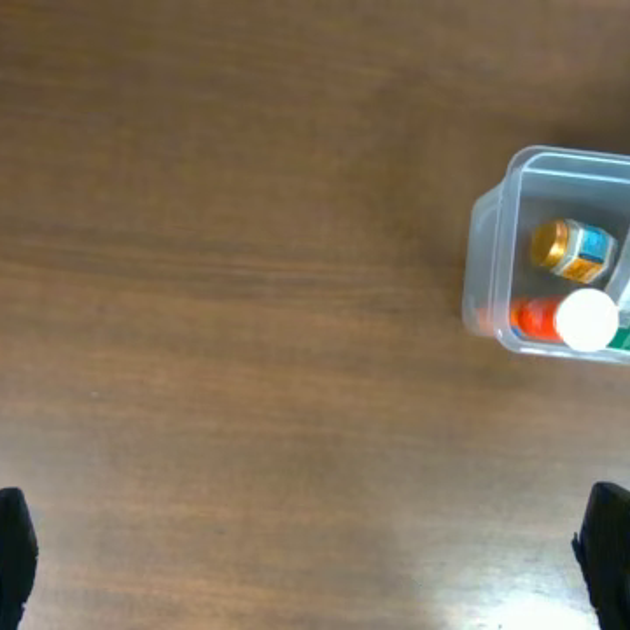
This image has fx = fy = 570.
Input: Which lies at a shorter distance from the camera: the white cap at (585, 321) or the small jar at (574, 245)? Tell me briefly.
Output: That would be the white cap.
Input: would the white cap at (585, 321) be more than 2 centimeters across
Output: Yes.
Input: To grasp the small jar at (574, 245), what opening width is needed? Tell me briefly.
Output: Looks like 5.8 centimeters.
